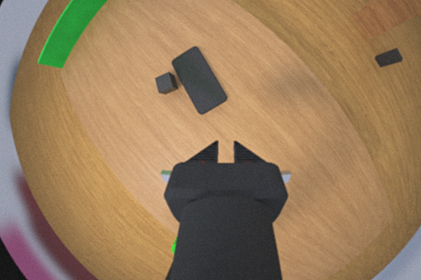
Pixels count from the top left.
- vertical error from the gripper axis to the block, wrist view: up 1.3 inches
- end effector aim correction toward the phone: left 2.2 inches; up 1.1 inches
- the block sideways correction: left 4.7 inches
